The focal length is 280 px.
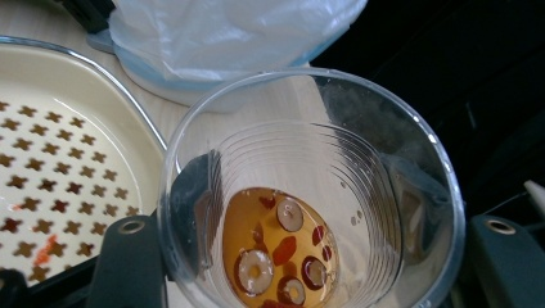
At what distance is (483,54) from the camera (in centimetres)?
118.2

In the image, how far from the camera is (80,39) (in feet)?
1.03

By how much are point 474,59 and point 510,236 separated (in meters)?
1.48

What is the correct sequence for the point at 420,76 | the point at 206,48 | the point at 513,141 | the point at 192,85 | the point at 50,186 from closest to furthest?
the point at 50,186
the point at 206,48
the point at 192,85
the point at 513,141
the point at 420,76

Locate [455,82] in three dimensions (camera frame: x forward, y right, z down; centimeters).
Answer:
(130.8, 86.6, -33.5)

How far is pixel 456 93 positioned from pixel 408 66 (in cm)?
26.2

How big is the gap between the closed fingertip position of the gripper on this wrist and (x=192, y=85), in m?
0.23

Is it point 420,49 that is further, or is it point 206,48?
point 420,49

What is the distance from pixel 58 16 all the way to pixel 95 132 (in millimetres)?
243

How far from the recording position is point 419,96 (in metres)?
1.45

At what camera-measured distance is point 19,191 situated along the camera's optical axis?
0.13 m

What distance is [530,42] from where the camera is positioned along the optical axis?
106.6 cm

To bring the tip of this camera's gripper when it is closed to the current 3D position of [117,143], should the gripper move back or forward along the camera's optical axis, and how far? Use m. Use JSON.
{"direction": "forward", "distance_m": 0.058}

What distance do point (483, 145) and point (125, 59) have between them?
4.995ft

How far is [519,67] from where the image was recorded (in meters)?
1.11

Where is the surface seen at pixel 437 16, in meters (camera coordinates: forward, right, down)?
(1.237, 0.739, -0.616)

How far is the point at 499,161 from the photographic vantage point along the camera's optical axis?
119.9 centimetres

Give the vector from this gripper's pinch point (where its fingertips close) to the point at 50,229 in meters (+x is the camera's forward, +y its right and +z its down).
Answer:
(0.020, -0.114, 0.029)

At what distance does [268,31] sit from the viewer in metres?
0.25

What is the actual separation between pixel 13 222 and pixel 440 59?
1556mm

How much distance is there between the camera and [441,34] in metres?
1.25

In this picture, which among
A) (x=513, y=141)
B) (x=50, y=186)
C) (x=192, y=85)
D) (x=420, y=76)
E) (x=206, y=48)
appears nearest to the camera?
(x=50, y=186)

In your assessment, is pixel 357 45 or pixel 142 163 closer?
pixel 142 163

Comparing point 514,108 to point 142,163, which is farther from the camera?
point 514,108

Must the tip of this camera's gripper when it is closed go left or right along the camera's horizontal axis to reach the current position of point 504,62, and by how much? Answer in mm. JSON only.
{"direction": "right", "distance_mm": 952}

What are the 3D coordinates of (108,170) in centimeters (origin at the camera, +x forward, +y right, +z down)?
(16.2, -9.5, 1.0)

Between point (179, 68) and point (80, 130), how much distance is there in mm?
138
